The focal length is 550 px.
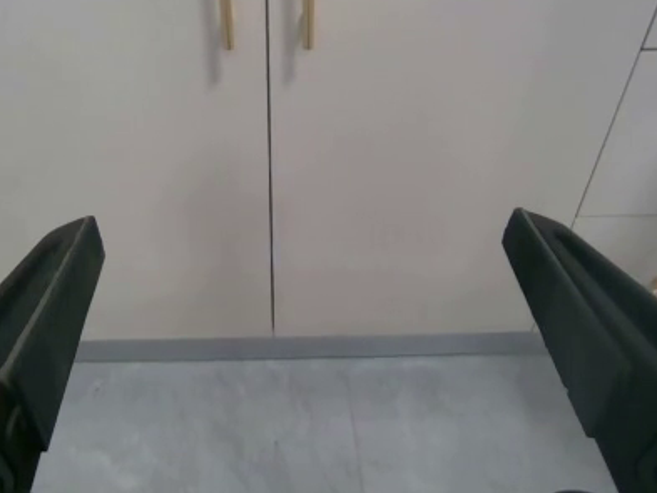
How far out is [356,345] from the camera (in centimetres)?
98.8

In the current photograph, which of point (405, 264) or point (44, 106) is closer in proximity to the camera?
point (44, 106)

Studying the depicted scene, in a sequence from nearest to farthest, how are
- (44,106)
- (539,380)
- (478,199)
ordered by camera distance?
(44,106) → (478,199) → (539,380)

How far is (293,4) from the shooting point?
55.7cm

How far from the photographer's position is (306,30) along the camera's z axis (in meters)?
0.559

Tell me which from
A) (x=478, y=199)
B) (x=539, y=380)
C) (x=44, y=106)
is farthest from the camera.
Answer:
(x=539, y=380)

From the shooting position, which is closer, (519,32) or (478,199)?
(519,32)

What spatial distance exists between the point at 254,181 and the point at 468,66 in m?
0.281

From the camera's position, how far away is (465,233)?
0.774 metres

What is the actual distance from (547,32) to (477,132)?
0.418ft

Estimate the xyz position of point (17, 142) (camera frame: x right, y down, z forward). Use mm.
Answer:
(-375, -125, 613)

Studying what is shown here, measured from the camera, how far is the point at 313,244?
2.503ft

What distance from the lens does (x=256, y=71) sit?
23.42 inches

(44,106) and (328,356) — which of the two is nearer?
(44,106)

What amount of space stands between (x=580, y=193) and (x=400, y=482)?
0.484 meters

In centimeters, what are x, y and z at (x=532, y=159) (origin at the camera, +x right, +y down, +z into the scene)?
(25.2, -10.8, 71.0)

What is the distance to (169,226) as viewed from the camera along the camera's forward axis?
71.5 cm

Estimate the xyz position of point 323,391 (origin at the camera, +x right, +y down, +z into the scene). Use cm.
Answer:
(-1.1, 25.4, 94.2)

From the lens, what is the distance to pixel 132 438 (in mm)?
850

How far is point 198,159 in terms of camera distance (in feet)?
2.152

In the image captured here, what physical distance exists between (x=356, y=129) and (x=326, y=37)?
11.6 cm

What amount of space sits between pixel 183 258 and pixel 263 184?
0.553 feet

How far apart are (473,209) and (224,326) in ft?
1.351
